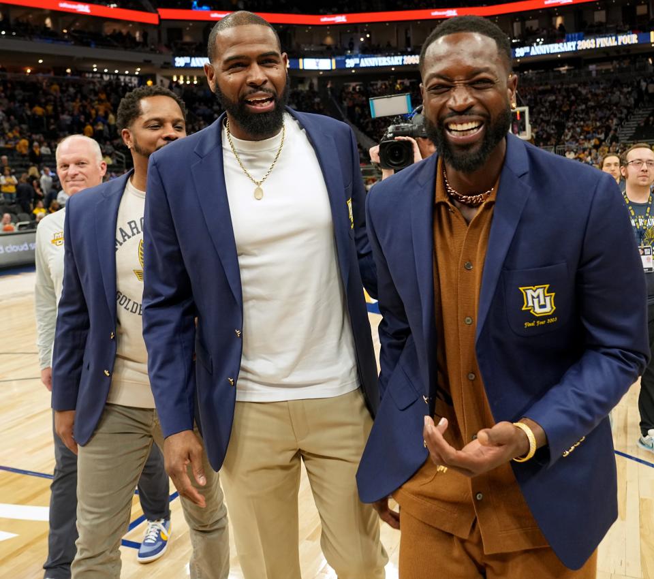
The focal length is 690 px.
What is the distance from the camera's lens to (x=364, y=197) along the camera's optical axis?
2.09m

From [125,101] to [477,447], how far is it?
1.87 m

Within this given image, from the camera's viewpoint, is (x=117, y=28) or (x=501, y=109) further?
(x=117, y=28)

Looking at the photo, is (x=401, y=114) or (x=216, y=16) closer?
(x=401, y=114)

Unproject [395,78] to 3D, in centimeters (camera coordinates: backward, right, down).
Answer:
(-3472, 343, -1055)

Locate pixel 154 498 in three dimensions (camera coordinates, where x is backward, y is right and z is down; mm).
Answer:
(-3229, -800, 975)

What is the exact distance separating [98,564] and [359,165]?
1.54 meters

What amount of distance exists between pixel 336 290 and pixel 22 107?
70.4 feet

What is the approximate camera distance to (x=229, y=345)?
186 cm

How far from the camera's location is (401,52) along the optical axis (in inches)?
1299

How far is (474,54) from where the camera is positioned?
4.64ft

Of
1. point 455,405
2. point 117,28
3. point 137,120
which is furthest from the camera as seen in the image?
point 117,28

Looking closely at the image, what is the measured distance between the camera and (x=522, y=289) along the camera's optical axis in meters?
1.37

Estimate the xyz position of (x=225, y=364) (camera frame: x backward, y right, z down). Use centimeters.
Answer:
(-186, -27, 20)

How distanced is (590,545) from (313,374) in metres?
0.80

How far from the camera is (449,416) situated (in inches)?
62.1

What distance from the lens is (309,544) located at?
3146 mm

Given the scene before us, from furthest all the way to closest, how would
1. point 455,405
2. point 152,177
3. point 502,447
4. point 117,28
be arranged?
point 117,28 → point 152,177 → point 455,405 → point 502,447

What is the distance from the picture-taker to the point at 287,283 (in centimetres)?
186

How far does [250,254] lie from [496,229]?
0.73m

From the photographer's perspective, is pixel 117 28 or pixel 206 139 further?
pixel 117 28

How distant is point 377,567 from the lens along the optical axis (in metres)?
1.97

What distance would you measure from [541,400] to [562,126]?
29.8 meters
